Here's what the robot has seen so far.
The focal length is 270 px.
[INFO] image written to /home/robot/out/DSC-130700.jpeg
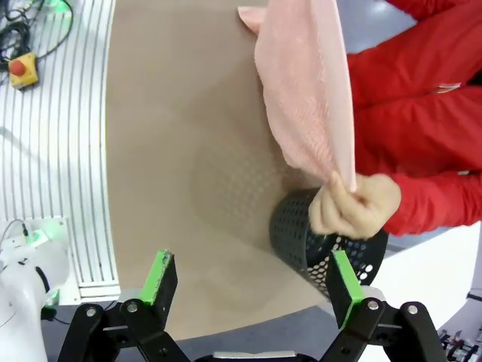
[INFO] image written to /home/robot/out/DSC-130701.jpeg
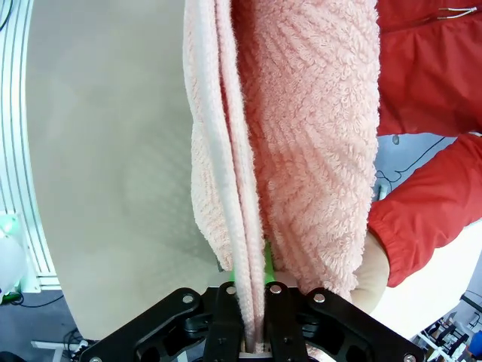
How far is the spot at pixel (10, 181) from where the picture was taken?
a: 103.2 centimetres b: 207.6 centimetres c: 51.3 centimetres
c
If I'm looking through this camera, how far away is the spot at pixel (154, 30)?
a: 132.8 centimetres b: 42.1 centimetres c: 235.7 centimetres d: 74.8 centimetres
b
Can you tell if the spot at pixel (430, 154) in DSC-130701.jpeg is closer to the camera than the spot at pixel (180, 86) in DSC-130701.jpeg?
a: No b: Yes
a
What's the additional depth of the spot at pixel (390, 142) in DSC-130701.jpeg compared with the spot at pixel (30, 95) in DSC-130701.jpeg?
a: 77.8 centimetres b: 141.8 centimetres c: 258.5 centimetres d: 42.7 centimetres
b
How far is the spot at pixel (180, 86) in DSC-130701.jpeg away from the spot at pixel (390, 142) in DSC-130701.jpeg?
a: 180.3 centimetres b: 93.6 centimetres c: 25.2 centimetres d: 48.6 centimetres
a
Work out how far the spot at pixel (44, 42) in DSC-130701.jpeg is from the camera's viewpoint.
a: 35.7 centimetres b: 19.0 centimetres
a
